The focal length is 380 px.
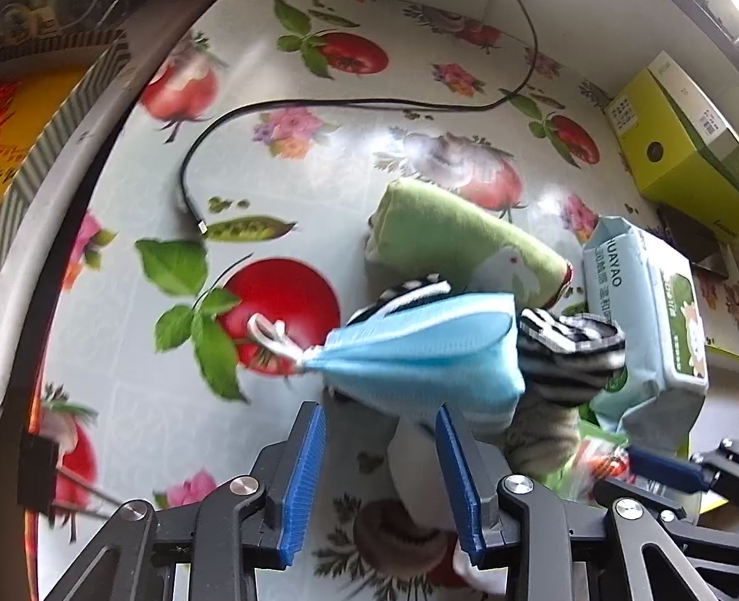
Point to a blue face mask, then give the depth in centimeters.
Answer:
(422,353), 13.7 centimeters

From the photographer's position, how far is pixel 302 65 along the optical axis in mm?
268

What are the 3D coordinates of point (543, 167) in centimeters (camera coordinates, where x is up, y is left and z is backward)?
(12.0, -15.5, -29.8)

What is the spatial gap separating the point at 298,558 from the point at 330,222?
194 millimetres

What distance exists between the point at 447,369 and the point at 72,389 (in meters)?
0.20

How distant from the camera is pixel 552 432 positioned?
0.16 metres

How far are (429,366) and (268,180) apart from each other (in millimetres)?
160

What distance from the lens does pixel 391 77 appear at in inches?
11.42

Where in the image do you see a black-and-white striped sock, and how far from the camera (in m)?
(570, 348), 0.135 m

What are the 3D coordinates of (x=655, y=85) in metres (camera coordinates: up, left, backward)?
(0.259, -0.331, -0.291)

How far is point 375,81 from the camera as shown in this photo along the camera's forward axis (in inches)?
11.15

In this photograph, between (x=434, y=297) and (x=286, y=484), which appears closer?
(x=286, y=484)

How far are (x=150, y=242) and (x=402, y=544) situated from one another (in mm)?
224

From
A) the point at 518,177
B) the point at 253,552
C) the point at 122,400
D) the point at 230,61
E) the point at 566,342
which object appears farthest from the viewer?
the point at 518,177

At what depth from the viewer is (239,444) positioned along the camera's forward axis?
174 mm

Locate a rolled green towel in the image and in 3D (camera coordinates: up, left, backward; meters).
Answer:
(458, 237), at (0.033, -0.045, -0.188)

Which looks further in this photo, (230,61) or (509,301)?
(230,61)

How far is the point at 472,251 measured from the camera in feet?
0.63

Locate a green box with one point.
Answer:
[686,150]

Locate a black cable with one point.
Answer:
(317,101)

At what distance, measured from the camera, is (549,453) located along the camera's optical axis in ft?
0.53

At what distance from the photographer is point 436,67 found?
313mm
